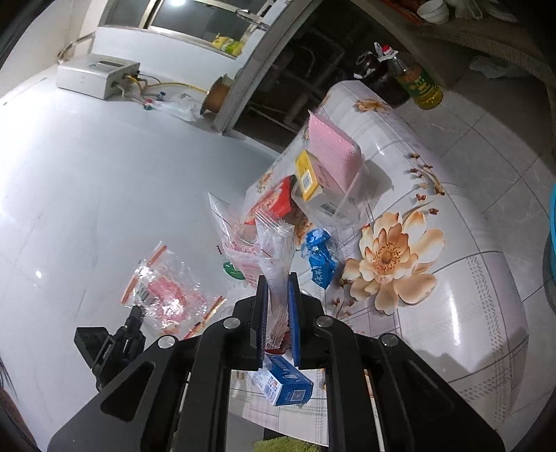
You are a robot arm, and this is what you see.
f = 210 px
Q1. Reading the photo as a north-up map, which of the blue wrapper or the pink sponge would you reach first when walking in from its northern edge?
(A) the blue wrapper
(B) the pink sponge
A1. B

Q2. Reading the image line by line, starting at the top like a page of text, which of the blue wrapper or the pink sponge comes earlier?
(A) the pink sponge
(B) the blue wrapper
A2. A

